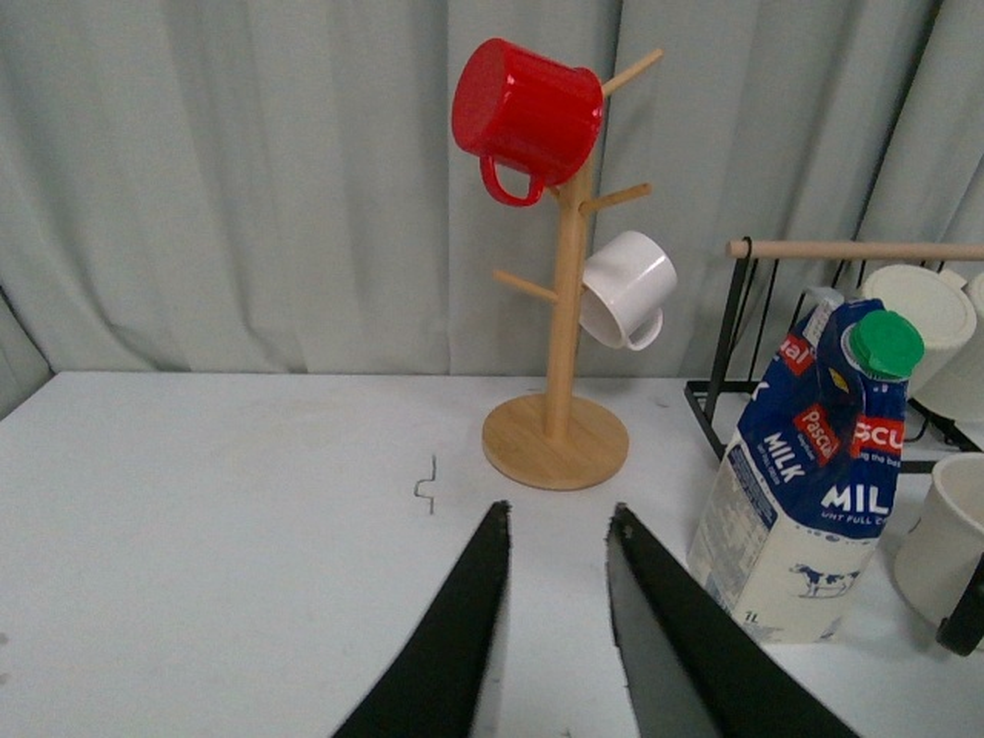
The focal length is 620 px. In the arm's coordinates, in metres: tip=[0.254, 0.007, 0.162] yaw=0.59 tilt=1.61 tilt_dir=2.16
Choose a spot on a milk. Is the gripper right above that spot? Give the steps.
Milk: pixel (807, 492)
Where the gripper would land: below the image
Gap right in the image: about 0.151 m
Gap up in the image: about 0.157 m
Image right, in the arm's axes = (cos(yaw), sin(yaw)) = (cos(0.59), sin(0.59)) = (0.831, 0.556)
Image up, in the arm's axes = (-sin(yaw), cos(yaw)) = (-0.556, 0.831)
Move = gap right * image right + gap up * image up = 0.151 * (0.831, 0.556) + 0.157 * (-0.556, 0.831) = (0.038, 0.214) m
Target = tip + move = (0.254, 0.007) + (0.038, 0.214) = (0.292, 0.221) m
Length of the move = sqrt(0.038^2 + 0.214^2) = 0.217 m
Lined up (within 0.02 m)? 0.217 >= 0.02, so no
